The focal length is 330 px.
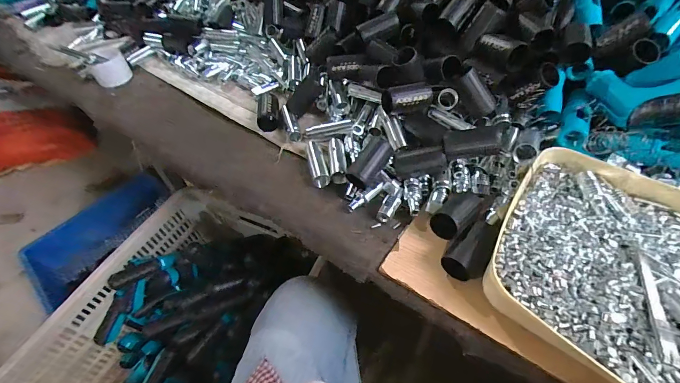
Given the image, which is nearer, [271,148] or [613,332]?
[613,332]

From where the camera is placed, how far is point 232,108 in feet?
1.86

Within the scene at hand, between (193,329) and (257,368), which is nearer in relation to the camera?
(257,368)

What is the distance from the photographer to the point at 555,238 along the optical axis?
335 millimetres

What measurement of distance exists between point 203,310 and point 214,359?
0.306 ft

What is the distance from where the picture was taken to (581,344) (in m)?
0.27

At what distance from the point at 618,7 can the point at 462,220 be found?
0.41m

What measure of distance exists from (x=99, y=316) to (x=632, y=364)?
87.0 cm

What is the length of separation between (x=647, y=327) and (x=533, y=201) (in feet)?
0.47

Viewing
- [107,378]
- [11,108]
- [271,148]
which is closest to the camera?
[271,148]

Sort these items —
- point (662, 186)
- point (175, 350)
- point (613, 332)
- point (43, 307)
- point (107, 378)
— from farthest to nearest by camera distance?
point (43, 307) → point (107, 378) → point (175, 350) → point (662, 186) → point (613, 332)

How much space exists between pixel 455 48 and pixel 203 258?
0.61 m

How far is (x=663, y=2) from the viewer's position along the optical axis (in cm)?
44.4

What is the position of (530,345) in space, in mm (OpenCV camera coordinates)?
(178, 143, 308)

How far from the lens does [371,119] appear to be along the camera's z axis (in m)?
0.48

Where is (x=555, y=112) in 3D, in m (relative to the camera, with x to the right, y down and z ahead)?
(0.279, -0.102, 0.427)

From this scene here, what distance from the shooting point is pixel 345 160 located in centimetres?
45.4

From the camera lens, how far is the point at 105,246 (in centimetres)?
105.4

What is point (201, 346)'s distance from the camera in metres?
0.65

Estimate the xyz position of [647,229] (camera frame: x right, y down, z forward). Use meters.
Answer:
(0.327, 0.040, 0.351)

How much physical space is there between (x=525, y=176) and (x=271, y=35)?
52.3 cm

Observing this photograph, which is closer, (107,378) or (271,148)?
(271,148)

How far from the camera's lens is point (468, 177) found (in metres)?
0.41
